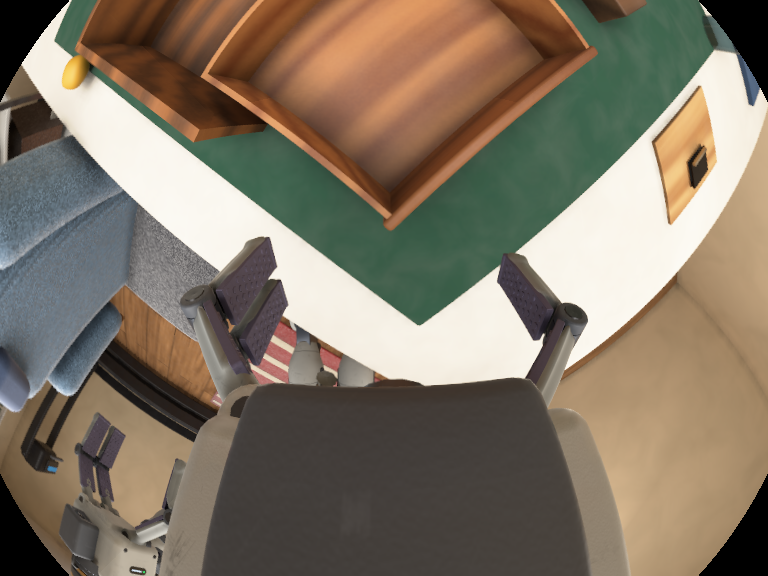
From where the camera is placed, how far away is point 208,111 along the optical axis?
108 mm

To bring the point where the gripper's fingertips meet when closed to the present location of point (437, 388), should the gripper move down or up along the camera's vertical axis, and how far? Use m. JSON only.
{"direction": "down", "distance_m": 0.020}

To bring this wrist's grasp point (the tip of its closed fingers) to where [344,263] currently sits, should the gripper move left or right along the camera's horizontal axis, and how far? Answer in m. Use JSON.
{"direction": "left", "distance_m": 0.041}

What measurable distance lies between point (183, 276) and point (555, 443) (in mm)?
700

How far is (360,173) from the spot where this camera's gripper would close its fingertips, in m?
0.080

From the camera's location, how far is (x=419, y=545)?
0.011m

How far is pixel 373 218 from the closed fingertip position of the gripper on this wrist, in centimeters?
10.0

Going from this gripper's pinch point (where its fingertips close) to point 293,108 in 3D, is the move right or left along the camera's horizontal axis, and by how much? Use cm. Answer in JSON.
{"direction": "left", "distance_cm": 7.2}

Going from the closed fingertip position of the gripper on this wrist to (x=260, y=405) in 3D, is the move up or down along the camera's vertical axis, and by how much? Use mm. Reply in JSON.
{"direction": "down", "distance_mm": 21}

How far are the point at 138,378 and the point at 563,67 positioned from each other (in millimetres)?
3122

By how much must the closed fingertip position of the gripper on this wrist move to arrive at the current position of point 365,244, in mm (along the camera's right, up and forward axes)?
(-20, 30, 100)

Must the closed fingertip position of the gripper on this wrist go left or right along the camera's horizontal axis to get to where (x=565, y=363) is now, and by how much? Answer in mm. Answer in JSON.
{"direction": "right", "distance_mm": 60}

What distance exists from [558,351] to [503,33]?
22.3cm

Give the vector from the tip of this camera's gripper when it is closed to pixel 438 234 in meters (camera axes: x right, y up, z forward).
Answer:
(0.046, 0.038, 0.093)

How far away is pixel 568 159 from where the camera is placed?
17.5 cm

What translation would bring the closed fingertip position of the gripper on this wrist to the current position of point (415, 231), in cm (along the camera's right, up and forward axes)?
(2.5, 4.0, 9.2)

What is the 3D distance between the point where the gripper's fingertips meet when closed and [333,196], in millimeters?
110

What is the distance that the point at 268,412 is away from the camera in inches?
0.80

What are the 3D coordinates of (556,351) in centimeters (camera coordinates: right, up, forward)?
(5.7, -2.1, 6.9)

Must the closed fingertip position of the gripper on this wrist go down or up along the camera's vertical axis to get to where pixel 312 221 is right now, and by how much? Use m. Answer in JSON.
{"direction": "up", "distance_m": 0.049}
